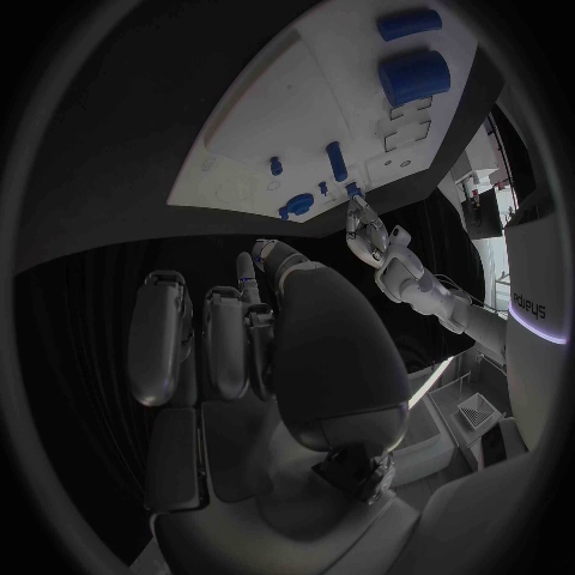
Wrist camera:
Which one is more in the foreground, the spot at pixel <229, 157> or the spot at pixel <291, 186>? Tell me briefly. Going with the spot at pixel <229, 157>.
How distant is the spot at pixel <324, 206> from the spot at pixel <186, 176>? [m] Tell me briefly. approx 0.334 meters
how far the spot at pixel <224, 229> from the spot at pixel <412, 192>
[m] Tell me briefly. Straight line: 0.624 meters.
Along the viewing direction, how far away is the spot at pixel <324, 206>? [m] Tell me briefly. I'd estimate 0.393 meters.
